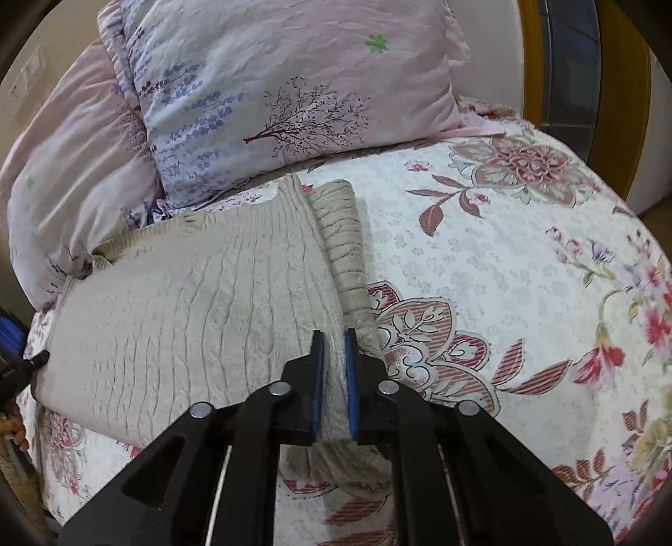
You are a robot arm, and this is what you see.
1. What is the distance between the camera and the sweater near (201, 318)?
Roughly 0.146 m.
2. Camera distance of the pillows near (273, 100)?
The camera is 0.209 m from the pillows near (273, 100).
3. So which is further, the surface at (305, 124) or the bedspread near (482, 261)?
The surface at (305, 124) sits farther back.
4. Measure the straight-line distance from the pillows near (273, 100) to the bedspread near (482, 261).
They're about 0.238 m apart.
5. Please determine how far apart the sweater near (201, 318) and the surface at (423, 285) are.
Just about 0.137 m.
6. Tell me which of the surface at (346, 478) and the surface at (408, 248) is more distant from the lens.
The surface at (408, 248) is farther.
